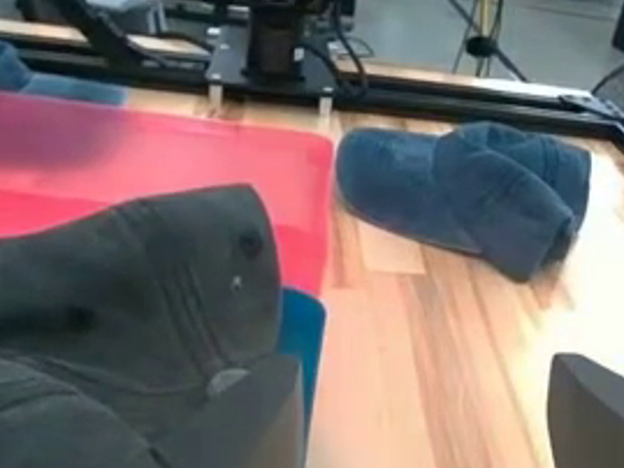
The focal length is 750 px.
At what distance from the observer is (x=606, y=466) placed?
0.272ft

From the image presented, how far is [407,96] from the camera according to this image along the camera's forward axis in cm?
79.3

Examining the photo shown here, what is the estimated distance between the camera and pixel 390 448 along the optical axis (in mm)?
371

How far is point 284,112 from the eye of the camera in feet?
2.454

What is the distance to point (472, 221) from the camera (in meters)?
0.531

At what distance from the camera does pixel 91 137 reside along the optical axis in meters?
0.525

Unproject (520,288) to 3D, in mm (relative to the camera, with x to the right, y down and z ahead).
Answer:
(145, 38, 508)

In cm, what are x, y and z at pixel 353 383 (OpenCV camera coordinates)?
(2.4, 8.2, 40.7)

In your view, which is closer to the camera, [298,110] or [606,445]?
[606,445]

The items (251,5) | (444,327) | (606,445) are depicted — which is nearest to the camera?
(606,445)

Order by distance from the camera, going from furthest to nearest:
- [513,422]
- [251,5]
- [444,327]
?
[251,5]
[444,327]
[513,422]

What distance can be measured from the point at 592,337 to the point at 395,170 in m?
0.192

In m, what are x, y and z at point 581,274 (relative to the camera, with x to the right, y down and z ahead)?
(0.198, 0.030, 0.536)

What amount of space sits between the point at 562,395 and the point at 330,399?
0.305 m

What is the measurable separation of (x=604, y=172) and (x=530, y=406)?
1.251 ft

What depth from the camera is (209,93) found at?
759 mm

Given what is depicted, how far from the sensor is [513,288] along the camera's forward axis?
0.506 m

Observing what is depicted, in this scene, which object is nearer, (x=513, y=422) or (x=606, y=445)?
(x=606, y=445)

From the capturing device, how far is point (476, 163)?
536 mm

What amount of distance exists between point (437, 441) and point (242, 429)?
1.052 feet

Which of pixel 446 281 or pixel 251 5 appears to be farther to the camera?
pixel 251 5

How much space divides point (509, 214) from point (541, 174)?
10.9 cm

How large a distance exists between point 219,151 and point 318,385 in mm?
195
